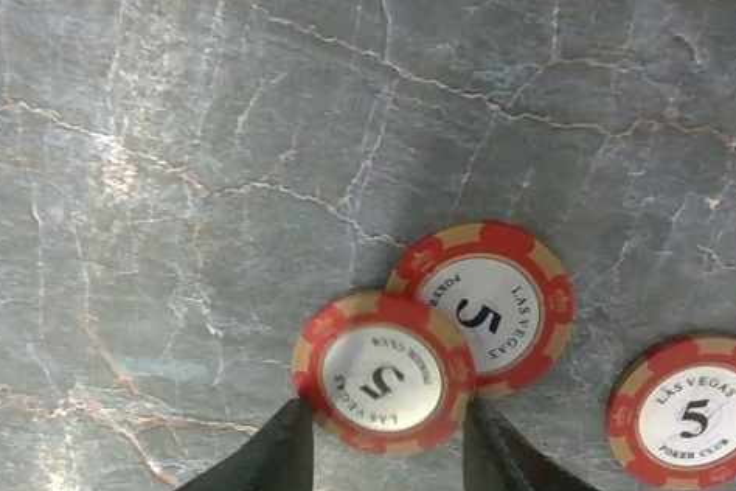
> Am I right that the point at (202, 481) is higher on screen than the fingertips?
No.
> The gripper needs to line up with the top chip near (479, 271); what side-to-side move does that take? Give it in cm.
Roughly 2 centimeters right for the top chip near (479, 271).
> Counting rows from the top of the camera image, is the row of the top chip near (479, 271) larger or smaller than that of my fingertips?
The row number is smaller for the top chip near (479, 271).
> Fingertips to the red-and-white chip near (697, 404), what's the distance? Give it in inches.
Looks like 3 inches.
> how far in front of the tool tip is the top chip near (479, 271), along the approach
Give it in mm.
The top chip near (479, 271) is 15 millimeters ahead.
